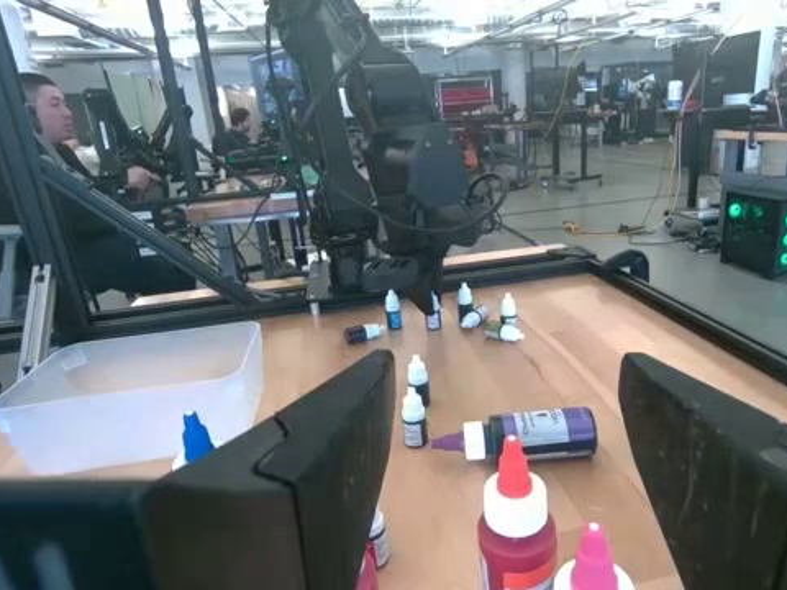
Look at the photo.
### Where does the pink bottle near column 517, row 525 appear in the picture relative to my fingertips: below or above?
below

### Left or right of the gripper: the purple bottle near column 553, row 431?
right

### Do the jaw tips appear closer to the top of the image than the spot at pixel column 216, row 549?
yes

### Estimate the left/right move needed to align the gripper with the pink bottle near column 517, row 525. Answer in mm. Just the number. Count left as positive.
-14

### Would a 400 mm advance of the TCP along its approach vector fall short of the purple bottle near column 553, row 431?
no

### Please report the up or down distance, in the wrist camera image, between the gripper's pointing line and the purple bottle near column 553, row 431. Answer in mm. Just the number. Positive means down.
172

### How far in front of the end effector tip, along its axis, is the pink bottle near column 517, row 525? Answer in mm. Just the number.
72

